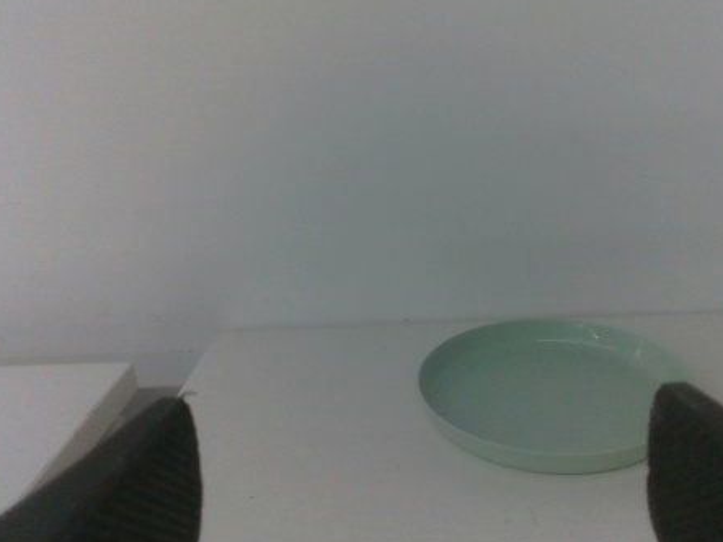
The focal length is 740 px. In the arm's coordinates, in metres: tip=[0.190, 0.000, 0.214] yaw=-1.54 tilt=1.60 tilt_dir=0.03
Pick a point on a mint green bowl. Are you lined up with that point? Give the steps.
Mint green bowl: pixel (555, 394)
Spot straight below the gripper: below the picture
Error right in the picture ≈ 0.097 m
Error up in the picture ≈ 0.349 m
Picture right, in the arm's axes = (cos(yaw), sin(yaw)) = (cos(-1.54), sin(-1.54)) = (0.031, -1.000)
Picture up, in the arm's axes = (-sin(yaw), cos(yaw)) = (1.000, 0.031)
Move = error right · picture right + error up · picture up = 0.097 · (0.031, -1.000) + 0.349 · (1.000, 0.031) = (0.352, -0.086) m
Goal = tip + move = (0.190, 0.000) + (0.352, -0.086) = (0.542, -0.086) m
Distance to move = √(0.352² + (-0.086)²) = 0.362 m
Lined up (within 0.02 m)? 0.362 ≥ 0.02, so no
